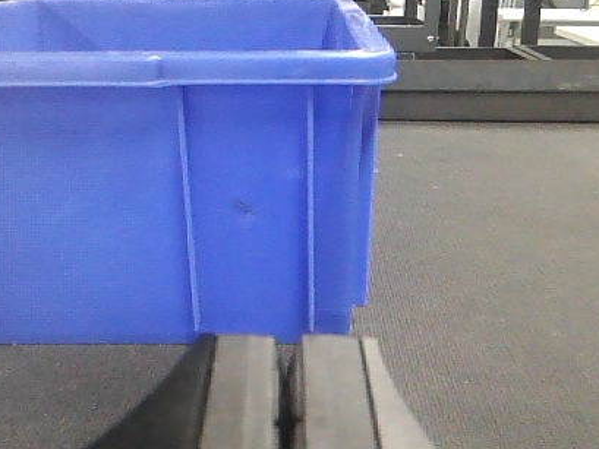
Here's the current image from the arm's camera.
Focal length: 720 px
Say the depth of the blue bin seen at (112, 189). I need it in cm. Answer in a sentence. From the viewpoint of this photo, the blue bin seen at (112, 189) is 38.3 cm away.
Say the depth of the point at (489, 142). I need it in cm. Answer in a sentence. From the viewpoint of this photo, the point at (489, 142) is 88.8 cm away.
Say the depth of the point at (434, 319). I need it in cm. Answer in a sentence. From the viewpoint of this photo, the point at (434, 319) is 45.8 cm away.
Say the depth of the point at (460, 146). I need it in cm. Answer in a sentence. From the viewpoint of this photo, the point at (460, 146) is 87.0 cm away.
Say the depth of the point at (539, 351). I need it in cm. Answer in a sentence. From the viewpoint of this photo, the point at (539, 351) is 42.7 cm away.
